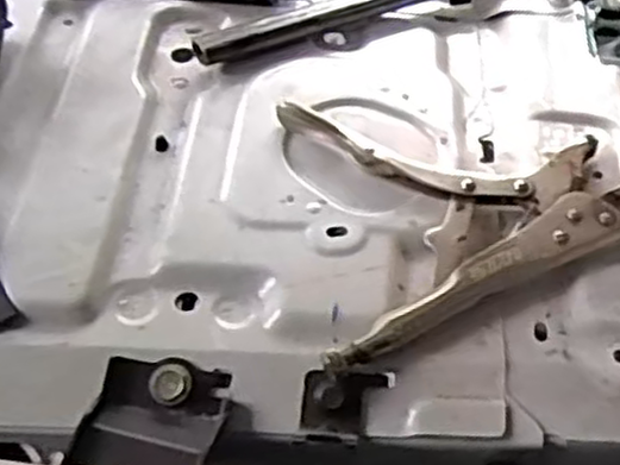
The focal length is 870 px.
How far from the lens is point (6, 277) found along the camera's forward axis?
0.473 meters

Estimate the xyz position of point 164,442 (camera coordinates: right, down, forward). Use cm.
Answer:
(-6.5, 9.7, 42.0)

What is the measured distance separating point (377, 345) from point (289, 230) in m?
0.089

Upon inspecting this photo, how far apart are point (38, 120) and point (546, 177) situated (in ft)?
0.991

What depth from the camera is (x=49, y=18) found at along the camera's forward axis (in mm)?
611

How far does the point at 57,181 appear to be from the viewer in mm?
516

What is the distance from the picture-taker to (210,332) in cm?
45.3

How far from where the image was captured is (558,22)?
60.5cm

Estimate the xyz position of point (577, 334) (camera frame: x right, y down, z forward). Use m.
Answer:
(0.139, 0.054, 0.441)

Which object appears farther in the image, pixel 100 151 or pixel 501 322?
pixel 100 151

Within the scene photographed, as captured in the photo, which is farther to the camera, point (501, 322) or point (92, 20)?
point (92, 20)

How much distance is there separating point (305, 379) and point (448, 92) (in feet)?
0.713

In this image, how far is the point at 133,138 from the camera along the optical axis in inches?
20.91

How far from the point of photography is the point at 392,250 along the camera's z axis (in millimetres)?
472

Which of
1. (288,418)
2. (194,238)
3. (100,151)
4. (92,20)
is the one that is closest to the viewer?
(288,418)

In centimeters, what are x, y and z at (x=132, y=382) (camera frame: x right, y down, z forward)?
(-8.3, 7.2, 44.0)

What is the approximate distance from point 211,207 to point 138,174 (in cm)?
5.1

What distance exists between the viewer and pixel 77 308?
0.463 metres

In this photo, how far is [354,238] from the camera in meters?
0.475

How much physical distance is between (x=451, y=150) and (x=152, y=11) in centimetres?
23.6

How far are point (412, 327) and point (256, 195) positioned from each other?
0.123m

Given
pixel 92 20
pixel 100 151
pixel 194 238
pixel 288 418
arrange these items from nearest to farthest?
pixel 288 418 → pixel 194 238 → pixel 100 151 → pixel 92 20

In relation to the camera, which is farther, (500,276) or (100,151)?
(100,151)
